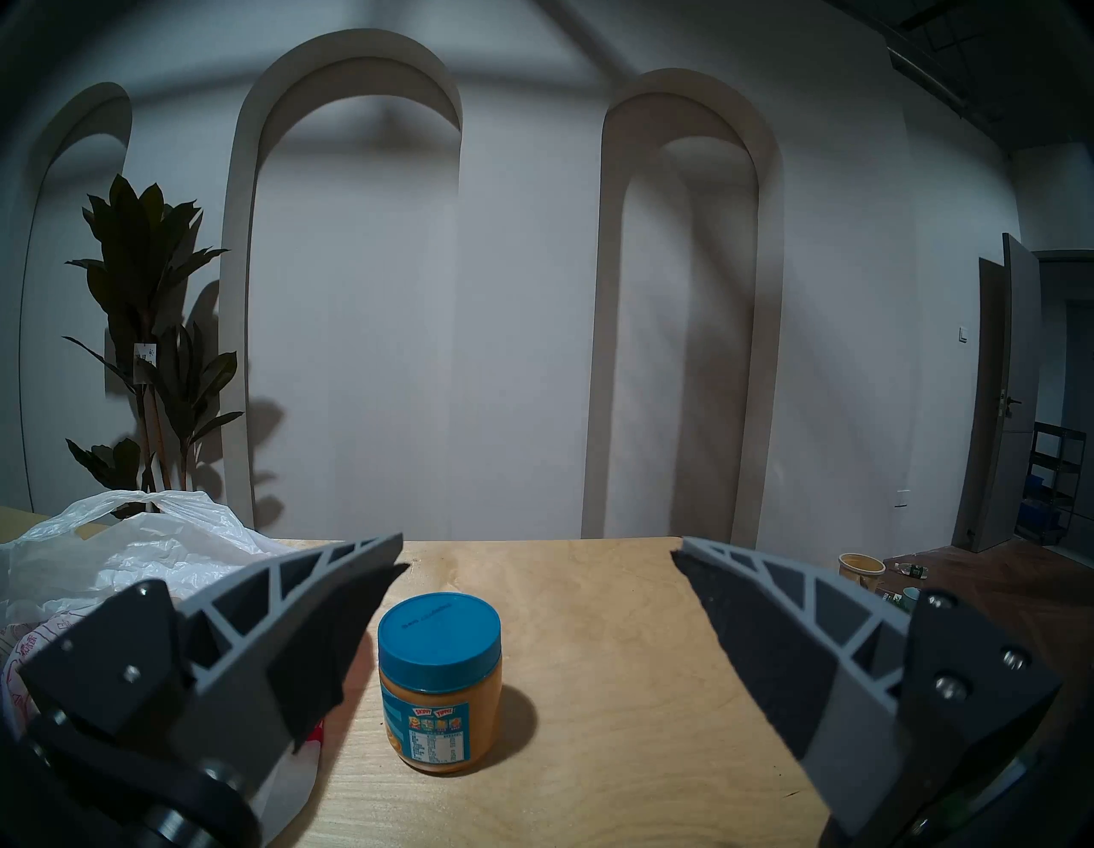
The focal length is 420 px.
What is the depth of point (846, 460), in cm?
176.7
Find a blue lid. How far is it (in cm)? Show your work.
Location: (438, 640)
Opposite edges: (377, 643), (500, 643)
Span in pixels = 500 − 377 = 123 px
Real span ≈ 7.0 cm
Distance = focal length × real span / span in pixels = 420 × 7.0 / 123 = 23.9 cm
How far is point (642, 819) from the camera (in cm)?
19.8
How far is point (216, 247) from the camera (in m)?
1.233
